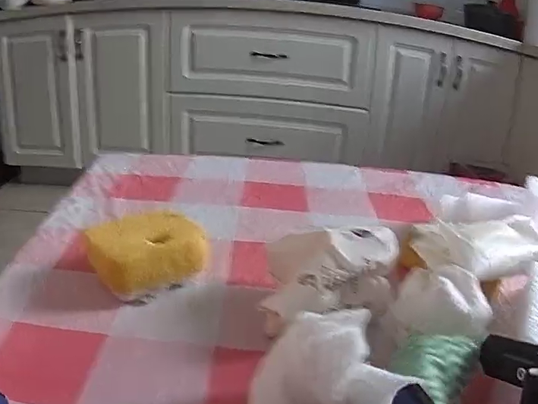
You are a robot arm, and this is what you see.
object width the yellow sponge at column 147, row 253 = 7.0 centimetres
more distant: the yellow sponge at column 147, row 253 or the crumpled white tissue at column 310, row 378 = the yellow sponge
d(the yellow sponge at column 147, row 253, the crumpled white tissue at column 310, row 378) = 12.7 centimetres
